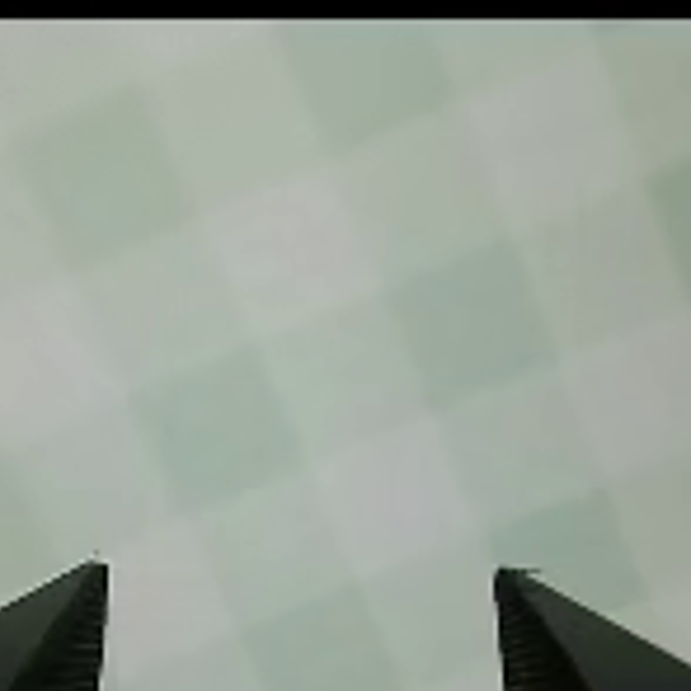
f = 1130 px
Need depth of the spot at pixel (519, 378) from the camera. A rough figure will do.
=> 329 mm
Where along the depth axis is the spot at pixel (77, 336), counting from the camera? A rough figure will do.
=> 324 mm
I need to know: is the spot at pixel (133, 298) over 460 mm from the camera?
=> no
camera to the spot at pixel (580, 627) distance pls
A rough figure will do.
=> 101 mm
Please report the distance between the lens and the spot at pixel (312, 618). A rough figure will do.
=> 337 mm
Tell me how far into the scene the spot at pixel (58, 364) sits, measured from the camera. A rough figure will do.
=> 325 mm
